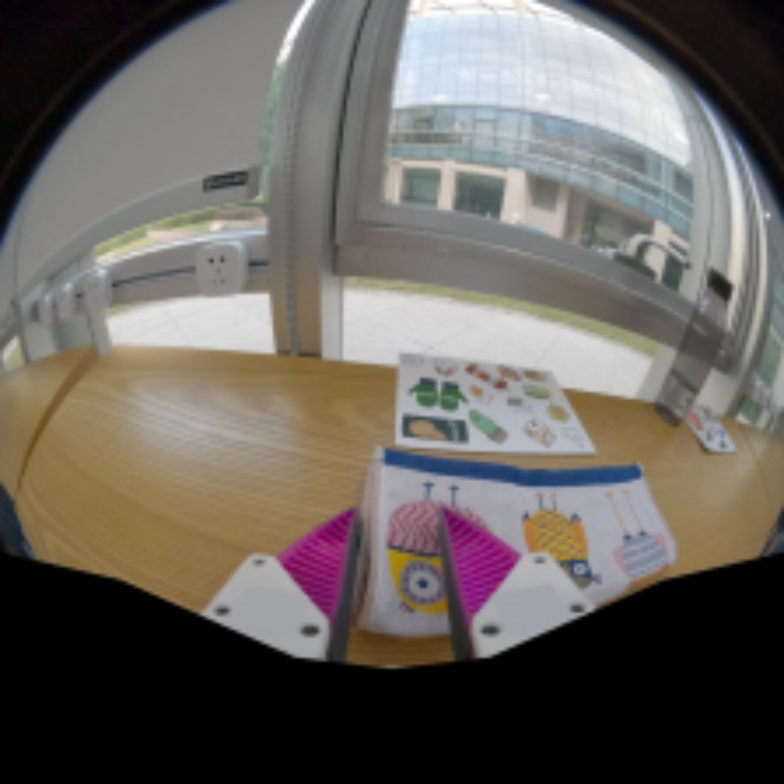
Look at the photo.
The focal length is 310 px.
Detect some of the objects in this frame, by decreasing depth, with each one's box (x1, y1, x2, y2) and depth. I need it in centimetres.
white power outlet: [196, 242, 248, 298], 31.0 cm
small printed card: [396, 354, 595, 455], 30.7 cm

